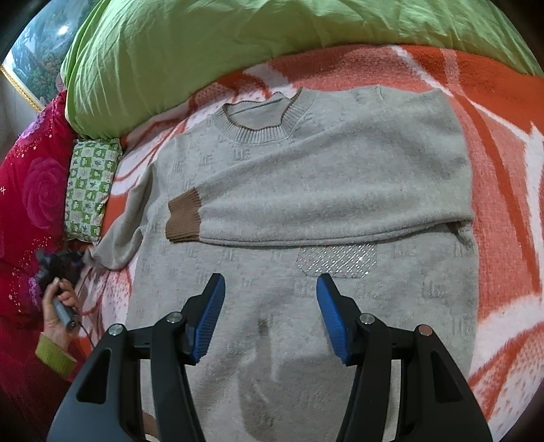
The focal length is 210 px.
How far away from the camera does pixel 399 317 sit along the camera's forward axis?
13.5 cm

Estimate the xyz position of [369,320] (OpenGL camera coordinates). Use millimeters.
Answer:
(41, -40, -75)

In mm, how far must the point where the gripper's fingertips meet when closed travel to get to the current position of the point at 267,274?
85

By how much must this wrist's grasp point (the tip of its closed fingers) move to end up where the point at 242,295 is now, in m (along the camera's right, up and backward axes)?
(-0.032, -0.039, -0.084)

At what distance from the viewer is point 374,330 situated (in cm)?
6.9

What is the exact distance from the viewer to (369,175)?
0.628 feet

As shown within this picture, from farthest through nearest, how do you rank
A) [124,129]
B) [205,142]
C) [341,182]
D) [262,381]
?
[124,129] → [205,142] → [341,182] → [262,381]

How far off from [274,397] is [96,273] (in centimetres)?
51.4

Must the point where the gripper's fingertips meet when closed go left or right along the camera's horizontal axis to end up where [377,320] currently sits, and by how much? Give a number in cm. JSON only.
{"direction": "right", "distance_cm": 4.4}

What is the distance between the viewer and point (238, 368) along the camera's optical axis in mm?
176

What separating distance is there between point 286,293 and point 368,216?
10.7cm

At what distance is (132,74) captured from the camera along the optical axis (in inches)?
11.11

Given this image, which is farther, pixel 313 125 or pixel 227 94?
pixel 227 94

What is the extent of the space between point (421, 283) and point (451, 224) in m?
0.062

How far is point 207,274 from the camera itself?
0.244 m

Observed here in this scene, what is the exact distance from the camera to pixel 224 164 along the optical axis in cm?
28.8

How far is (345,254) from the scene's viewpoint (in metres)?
0.183

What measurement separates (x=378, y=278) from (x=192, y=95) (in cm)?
45.2

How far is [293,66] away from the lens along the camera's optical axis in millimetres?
269

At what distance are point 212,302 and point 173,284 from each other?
19.8 cm

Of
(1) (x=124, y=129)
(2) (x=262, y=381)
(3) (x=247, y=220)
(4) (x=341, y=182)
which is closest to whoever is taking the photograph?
(2) (x=262, y=381)

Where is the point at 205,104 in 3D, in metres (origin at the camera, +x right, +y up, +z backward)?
(-0.134, 0.246, -0.367)

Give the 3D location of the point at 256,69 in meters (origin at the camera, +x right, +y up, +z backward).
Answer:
(-0.026, 0.266, -0.289)

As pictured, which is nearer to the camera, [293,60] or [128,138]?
[293,60]

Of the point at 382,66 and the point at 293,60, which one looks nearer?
the point at 382,66

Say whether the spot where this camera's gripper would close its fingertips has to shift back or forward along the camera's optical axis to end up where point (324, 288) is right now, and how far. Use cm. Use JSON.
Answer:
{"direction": "back", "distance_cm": 2.1}

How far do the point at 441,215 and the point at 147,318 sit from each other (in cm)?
38.2
